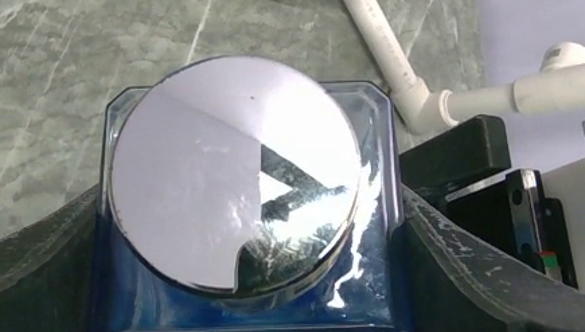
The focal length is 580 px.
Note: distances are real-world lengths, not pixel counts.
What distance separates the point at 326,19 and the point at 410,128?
13.3cm

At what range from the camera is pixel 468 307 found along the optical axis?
0.262 feet

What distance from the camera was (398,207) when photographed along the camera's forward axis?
11.9 cm

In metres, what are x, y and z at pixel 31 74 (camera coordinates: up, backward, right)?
(0.050, -0.313, -0.143)

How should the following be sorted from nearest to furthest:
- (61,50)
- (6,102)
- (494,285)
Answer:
(494,285) < (6,102) < (61,50)

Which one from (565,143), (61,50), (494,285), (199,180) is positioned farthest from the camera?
(565,143)

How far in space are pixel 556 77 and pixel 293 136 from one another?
0.40 meters

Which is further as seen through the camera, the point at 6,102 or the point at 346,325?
the point at 6,102

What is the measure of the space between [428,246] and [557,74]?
0.40m

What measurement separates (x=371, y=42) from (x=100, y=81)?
10.07 inches

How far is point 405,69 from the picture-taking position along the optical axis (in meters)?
0.52

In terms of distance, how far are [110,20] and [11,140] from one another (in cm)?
9.6

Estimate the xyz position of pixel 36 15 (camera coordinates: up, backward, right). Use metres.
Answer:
(0.085, -0.318, -0.144)

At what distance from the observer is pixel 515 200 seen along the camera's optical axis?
22.3 cm

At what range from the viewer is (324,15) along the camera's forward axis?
491 millimetres

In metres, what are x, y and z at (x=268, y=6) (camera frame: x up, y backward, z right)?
(0.125, -0.444, -0.019)

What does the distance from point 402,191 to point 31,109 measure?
9.90 inches

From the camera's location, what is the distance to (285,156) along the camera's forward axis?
0.344 feet

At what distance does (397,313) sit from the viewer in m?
0.11

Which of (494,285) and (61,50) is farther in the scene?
(61,50)

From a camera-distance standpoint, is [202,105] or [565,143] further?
[565,143]

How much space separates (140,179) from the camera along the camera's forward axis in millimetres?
101

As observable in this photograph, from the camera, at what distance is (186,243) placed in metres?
0.10
